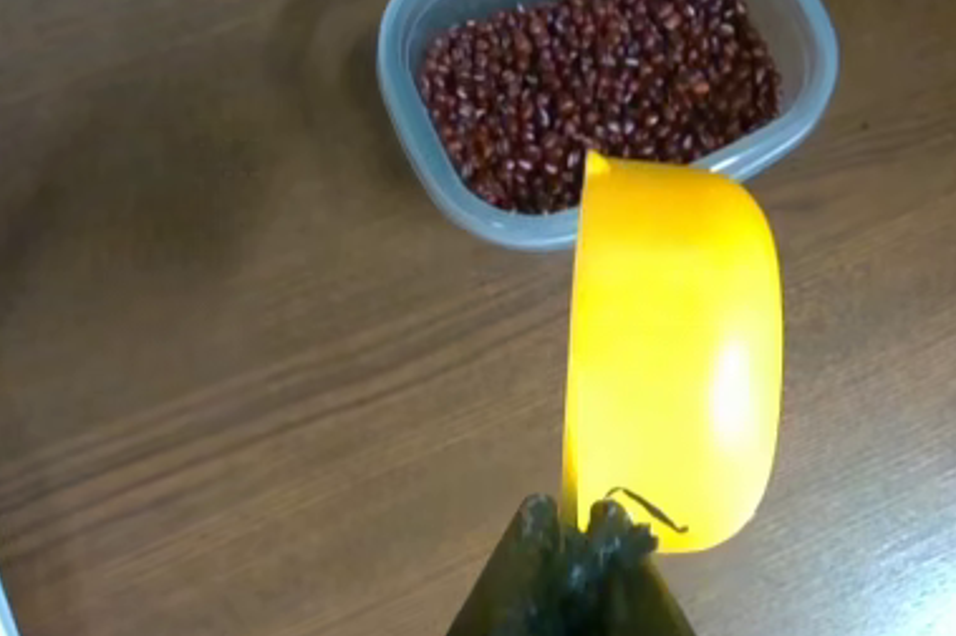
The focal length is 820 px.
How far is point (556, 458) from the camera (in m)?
0.33
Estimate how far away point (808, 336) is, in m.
0.35
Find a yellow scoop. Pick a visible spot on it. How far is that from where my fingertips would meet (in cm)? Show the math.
Where the fingertips would meet: pixel (578, 540), depth ≈ 9.5 cm
Yellow scoop: pixel (674, 374), depth ≈ 9.6 cm
Ahead = object depth − fingertip depth = 9.6 − 9.5 = 0.1 cm
Right of the fingertips ≈ 1.1 cm
Down from the fingertips ≈ -1.9 cm
Straight-line distance = √(ahead² + right² + down²) = √(0.1² + 1.1² + (-1.9)²) = 2.2 cm
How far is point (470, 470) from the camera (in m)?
0.32
